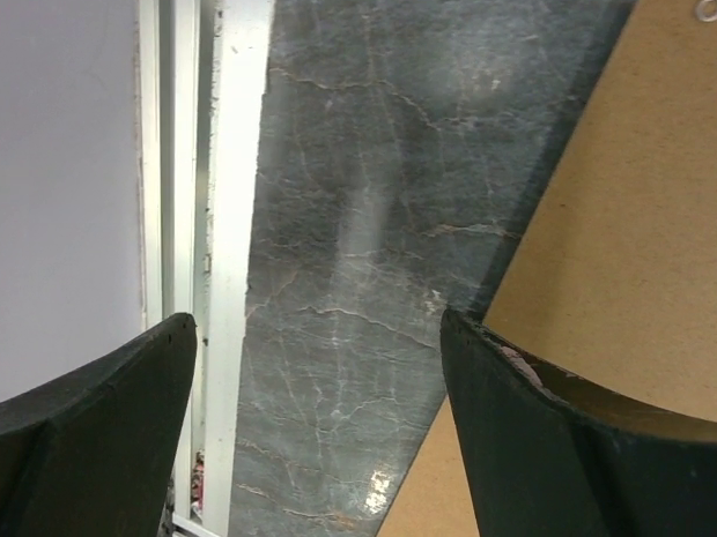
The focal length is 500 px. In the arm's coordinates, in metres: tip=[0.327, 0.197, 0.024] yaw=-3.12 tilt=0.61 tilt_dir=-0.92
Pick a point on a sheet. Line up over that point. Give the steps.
Sheet: at (681, 214)
Going straight down, the gripper lands at: (337, 299)
Gap right in the image ≈ 0.087 m
Gap up in the image ≈ 0.039 m
Image right, in the arm's axes = (cos(yaw), sin(yaw)) = (cos(-3.12), sin(-3.12)) = (-1.000, -0.022)
Image up, in the arm's axes = (-sin(yaw), cos(yaw)) = (0.022, -1.000)
Move = gap right · image right + gap up · image up = 0.087 · (-1.000, -0.022) + 0.039 · (0.022, -1.000) = (-0.086, -0.041) m
New position = tip + move = (0.327, 0.197) + (-0.086, -0.041) = (0.241, 0.156) m
Length of the move = √((-0.086)² + (-0.041)²) = 0.095 m
Lined up already (within 0.02 m)? 0.095 ≥ 0.02, so no
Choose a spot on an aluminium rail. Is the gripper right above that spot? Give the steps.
Aluminium rail: at (224, 214)
Going straight down, the gripper lands at: (337, 299)
Gap right in the image ≈ -0.047 m
Gap up in the image ≈ 0.021 m
Image right, in the arm's axes = (cos(yaw), sin(yaw)) = (cos(-3.12), sin(-3.12)) = (-1.000, -0.022)
Image up, in the arm's axes = (-sin(yaw), cos(yaw)) = (0.022, -1.000)
Move = gap right · image right + gap up · image up = -0.047 · (-1.000, -0.022) + 0.021 · (0.022, -1.000) = (0.047, -0.020) m
New position = tip + move = (0.327, 0.197) + (0.047, -0.020) = (0.374, 0.177) m
Length of the move = √(0.047² + (-0.020)²) = 0.051 m
Lined up (within 0.02 m)? 0.051 ≥ 0.02, so no
